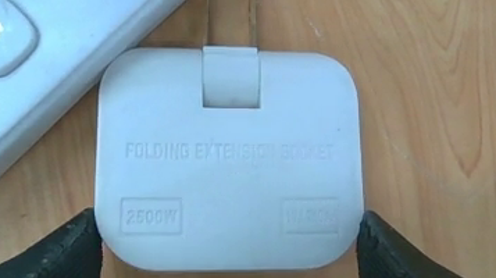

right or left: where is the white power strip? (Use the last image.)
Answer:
left
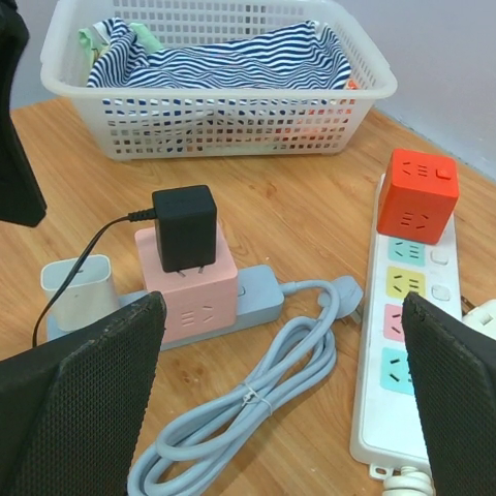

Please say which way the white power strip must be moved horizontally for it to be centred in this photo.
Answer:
left
